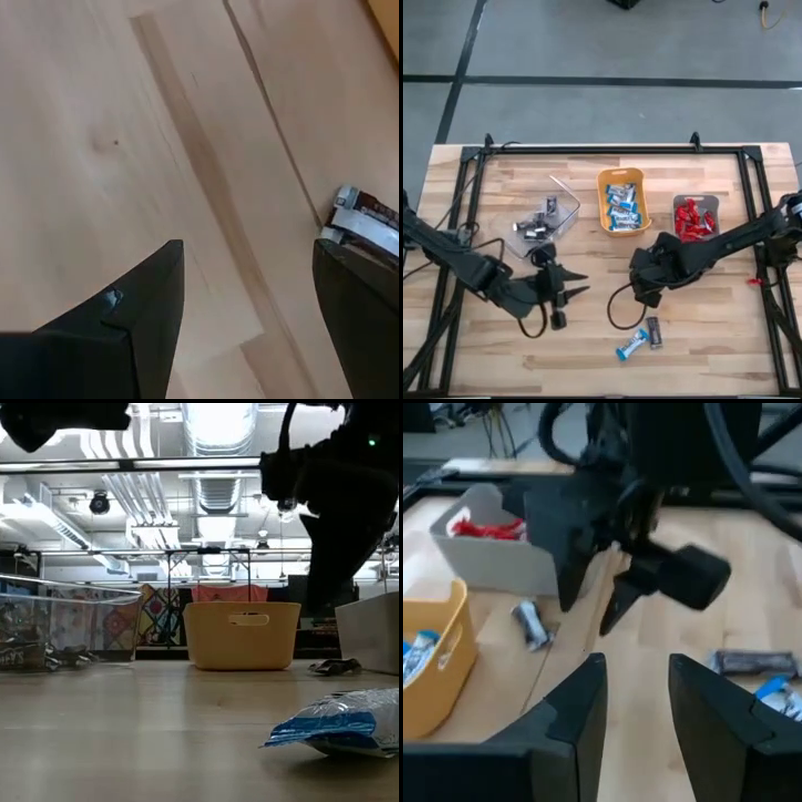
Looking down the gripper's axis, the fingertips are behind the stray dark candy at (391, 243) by 5.1 centimetres.
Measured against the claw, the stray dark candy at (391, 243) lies right.
